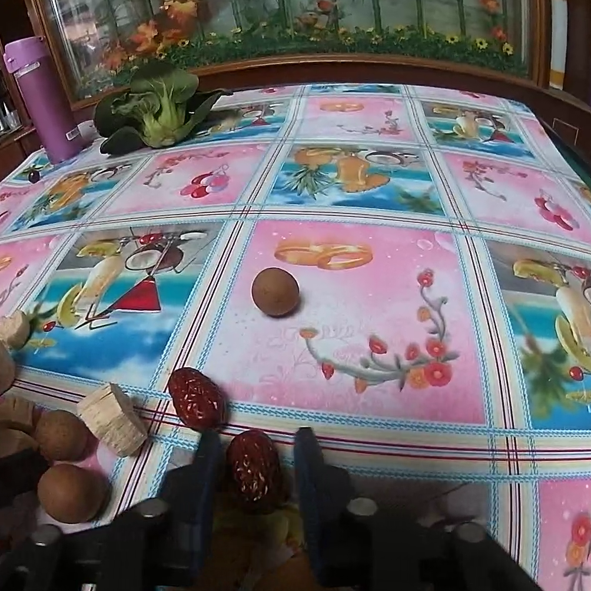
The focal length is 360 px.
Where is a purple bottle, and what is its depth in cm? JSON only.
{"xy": [43, 112], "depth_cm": 37.7}
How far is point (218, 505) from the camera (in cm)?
11.7
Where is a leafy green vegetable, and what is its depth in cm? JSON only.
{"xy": [164, 104], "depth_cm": 32.5}
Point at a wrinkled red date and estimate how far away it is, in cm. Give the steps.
Pixel: (196, 397)
Edges: (174, 406), (220, 389)
Span in the image = √((220 − 174)² + (406 − 389)²) = 49 px
True span ≈ 1.9 cm
Depth = focal length × true span / span in the image = 360 × 1.9 / 49 = 14.0 cm
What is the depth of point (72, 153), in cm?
43.9
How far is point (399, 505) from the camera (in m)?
0.108
